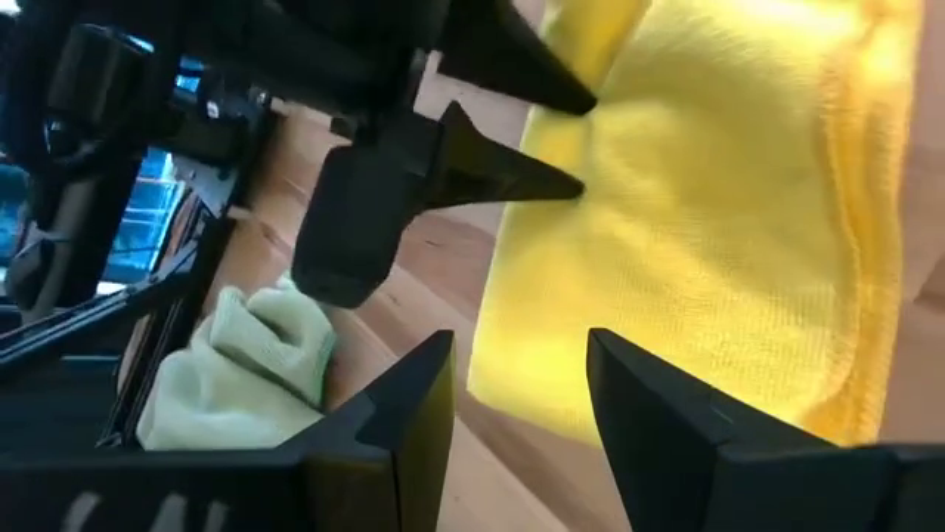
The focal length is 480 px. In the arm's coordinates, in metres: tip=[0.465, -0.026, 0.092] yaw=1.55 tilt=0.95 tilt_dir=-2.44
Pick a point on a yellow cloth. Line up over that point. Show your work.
Yellow cloth: pixel (724, 253)
Where the gripper would land: (683, 375)
Gap right in the picture ≈ 0.019 m
Gap up in the picture ≈ 0.043 m
Picture right, in the arm's axes = (cos(yaw), sin(yaw)) = (cos(1.55), sin(1.55)) = (0.021, 1.000)
Picture up, in the arm's axes = (-sin(yaw), cos(yaw)) = (-1.000, 0.021)
Move = gap right * picture right + gap up * picture up = 0.019 * (0.021, 1.000) + 0.043 * (-1.000, 0.021) = (-0.043, 0.020) m
Target = tip + move = (0.465, -0.026) + (-0.043, 0.020) = (0.422, -0.006) m
Distance to move = sqrt((-0.043)^2 + 0.020^2) = 0.047 m
Lined up before moving (within 0.02 m)? 0.047 >= 0.02, so no
